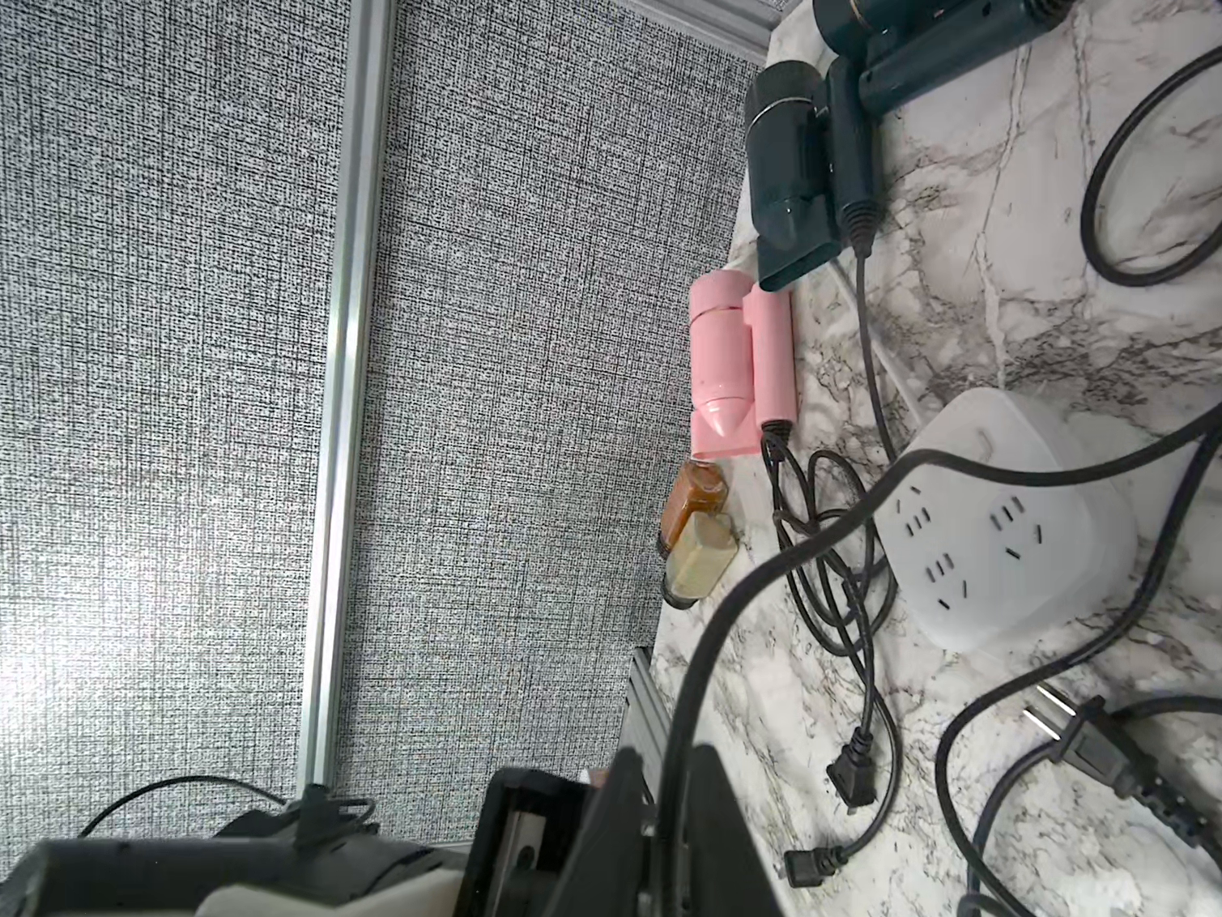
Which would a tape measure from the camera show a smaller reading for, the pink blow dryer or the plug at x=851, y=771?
the plug
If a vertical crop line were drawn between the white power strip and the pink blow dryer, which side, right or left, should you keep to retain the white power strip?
right
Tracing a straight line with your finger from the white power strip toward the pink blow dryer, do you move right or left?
left
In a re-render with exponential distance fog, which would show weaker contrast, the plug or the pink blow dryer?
the pink blow dryer
